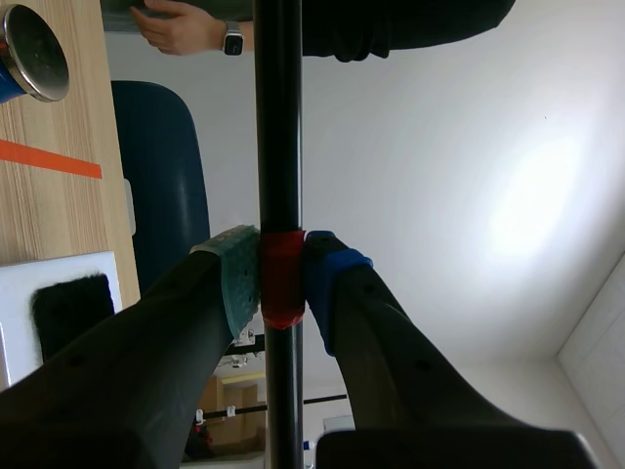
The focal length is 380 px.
Tell me the distance from the viewpoint to the point at [28, 171]. (in m)
0.39

What's the straight distance from the point at [382, 208] over to the point at [28, 171], in m?
1.24

Who's farther from the camera here, the point at [391, 126] or the point at [382, 208]?
point at [382, 208]

Estimate, in the real 3D scene, the distance from the point at [65, 225] to the point at [483, 375]. (in m)
2.53

What depth does the camera see the point at [609, 74] at, in m?
1.30

When you look at this photo, can you tell me which of the two, the point at [65, 225] or the point at [483, 375], is positioned farther away from the camera that took it?
point at [483, 375]

